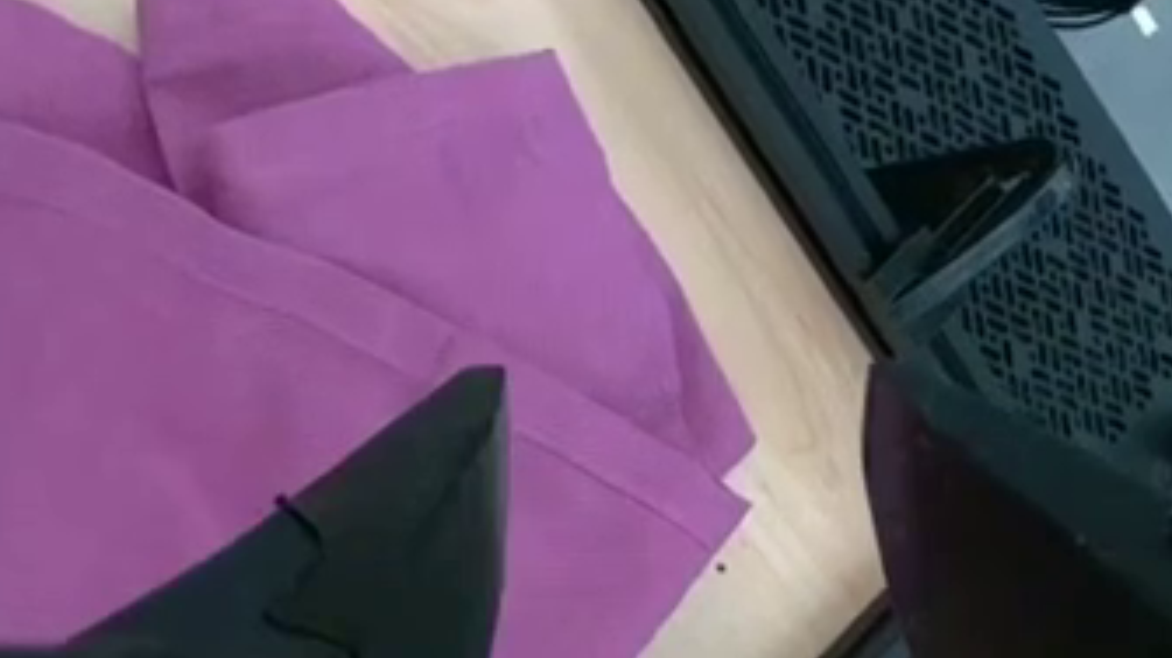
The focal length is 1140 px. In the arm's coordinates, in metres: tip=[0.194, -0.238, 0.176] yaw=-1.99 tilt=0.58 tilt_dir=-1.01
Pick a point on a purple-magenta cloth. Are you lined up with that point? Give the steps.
Purple-magenta cloth: at (169, 250)
Where the gripper would land: (396, 375)
Offset right in the picture ~ -0.047 m
Offset up in the picture ~ 0.026 m
Picture right, in the arm's axes = (cos(yaw), sin(yaw)) = (cos(-1.99), sin(-1.99)) = (-0.407, -0.913)
Picture up, in the arm's axes = (-sin(yaw), cos(yaw)) = (0.913, -0.407)
Move = offset right * picture right + offset up * picture up = -0.047 * (-0.407, -0.913) + 0.026 * (0.913, -0.407) = (0.043, 0.032) m
Goal = tip + move = (0.194, -0.238) + (0.043, 0.032) = (0.237, -0.206) m
Length of the move = sqrt(0.043**2 + 0.032**2) = 0.054 m
Lined up (within 0.02 m)? 0.054 >= 0.02, so no
